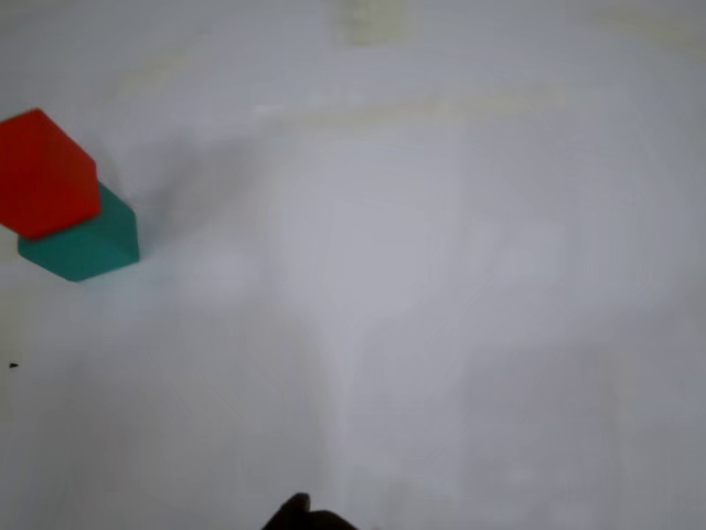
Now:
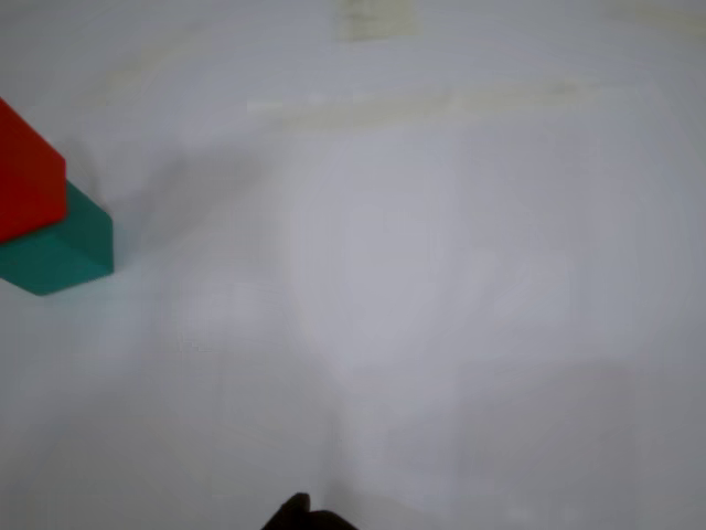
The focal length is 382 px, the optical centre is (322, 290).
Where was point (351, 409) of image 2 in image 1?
[352, 375]
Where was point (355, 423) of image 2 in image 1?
[356, 387]
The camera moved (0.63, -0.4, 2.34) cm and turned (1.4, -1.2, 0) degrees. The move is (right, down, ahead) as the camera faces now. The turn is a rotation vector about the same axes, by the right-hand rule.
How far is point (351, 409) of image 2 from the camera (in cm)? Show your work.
In image 1: (352, 375)
Lens distortion: small
Without the rotation = (352, 375) rotated by (-1.4, 1.2, 0) degrees = (360, 385)
Parallax in y = 385 − 409 = -24 px
Pixels from centre = 385 − 290 = 95 px
Depth = (focal length × move down − pixels from centre × move ahead) / parallax = (382 × (-0.4) − 95 × 2.34) / (-24) = (-152.8 − 222.3) / (-24) = -375.1 / (-24) = 15.6 cm
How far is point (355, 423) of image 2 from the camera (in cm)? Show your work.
In image 1: (356, 387)
Lens distortion: small
Without the rotation = (356, 387) rotated by (-1.4, 1.2, 0) degrees = (364, 397)
Parallax in y = 397 − 423 = -26 px
Pixels from centre = 397 − 290 = 107 px
Depth = (focal length × move down − pixels from centre × move ahead) / parallax = (382 × (-0.4) − 107 × 2.34) / (-26) = (-152.8 − 250.38) / (-26) = -403.18 / (-26) = 15.5 cm
